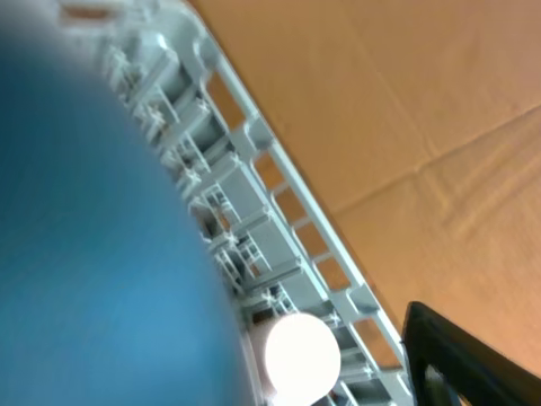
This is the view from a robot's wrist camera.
<question>Compare the point at (375, 247) with the point at (414, 331): which one is closer to the camera?</question>
<answer>point at (414, 331)</answer>
<question>Distance, the point at (307, 132) to the point at (321, 122), in inches? Digits only.</question>
<answer>1.1</answer>
<question>So how far away from us is the point at (327, 184) in this picture, in inches? Digits only.</question>
<answer>21.5</answer>
<question>So how far away from us is the point at (307, 132) in this picture, in inches? Digits only.</question>
<answer>21.1</answer>
<question>the point at (494, 307) further than 30 inches from cam
(Y/N)</question>
<answer>N</answer>
<question>The point at (321, 122) is how far from the camera, in inches? Digits only.</question>
<answer>20.5</answer>
